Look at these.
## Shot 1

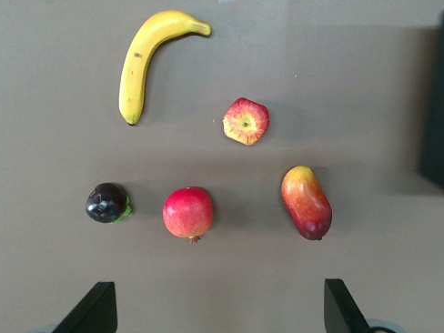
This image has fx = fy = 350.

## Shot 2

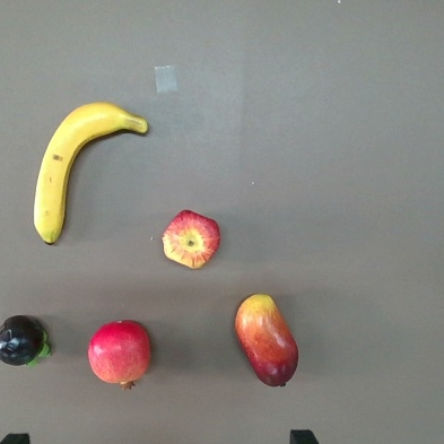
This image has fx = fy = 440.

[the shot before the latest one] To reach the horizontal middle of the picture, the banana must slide right.
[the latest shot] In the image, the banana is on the left.
